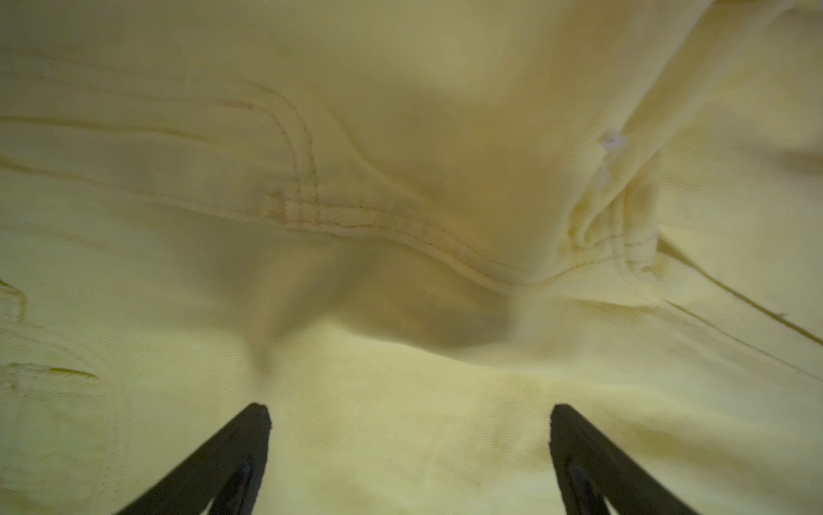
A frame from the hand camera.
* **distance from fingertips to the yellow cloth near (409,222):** 3 inches.
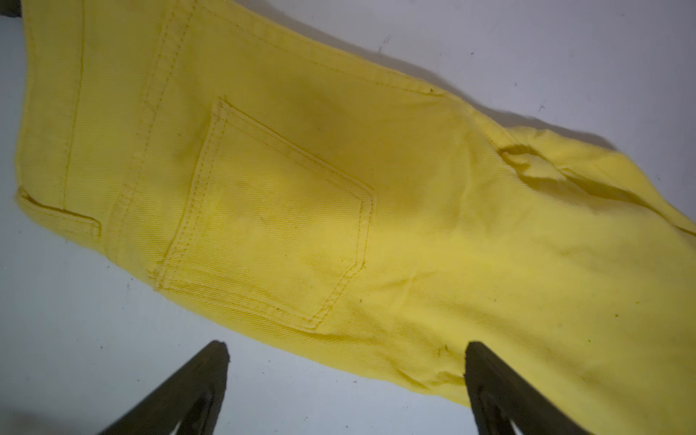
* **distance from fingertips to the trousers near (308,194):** 4 inches.
